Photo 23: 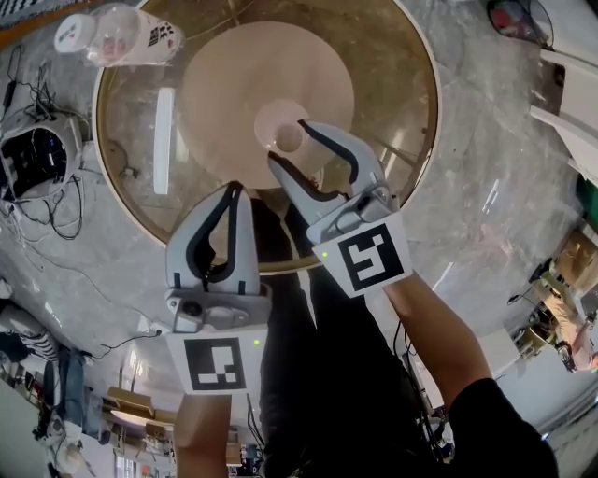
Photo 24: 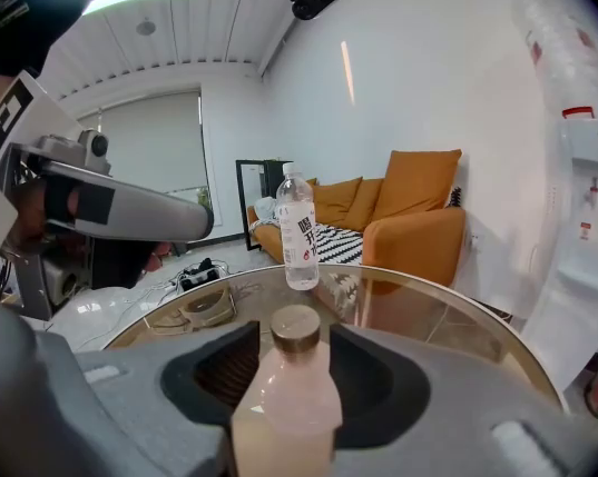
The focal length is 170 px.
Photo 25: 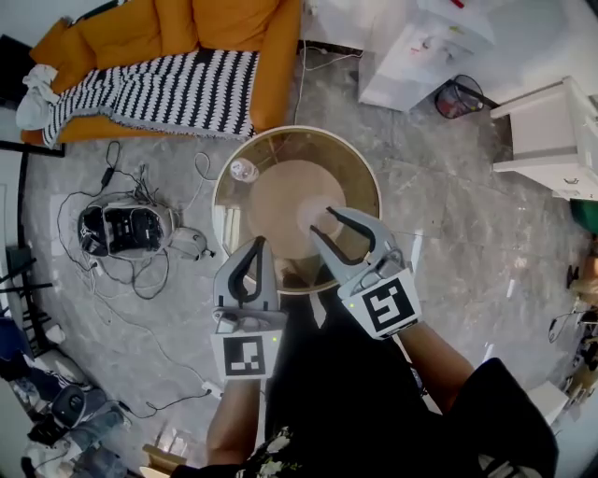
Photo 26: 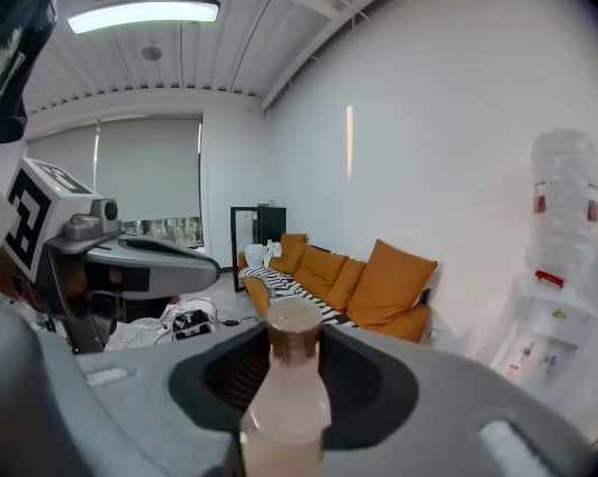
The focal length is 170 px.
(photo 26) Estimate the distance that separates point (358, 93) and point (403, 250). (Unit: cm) 124.6 centimeters
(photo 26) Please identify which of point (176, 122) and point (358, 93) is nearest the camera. point (358, 93)
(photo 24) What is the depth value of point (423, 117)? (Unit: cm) 66.0 centimeters
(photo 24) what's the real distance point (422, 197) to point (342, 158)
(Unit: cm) 84.6 centimeters
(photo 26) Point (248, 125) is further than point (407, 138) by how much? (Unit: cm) 160.1 centimeters
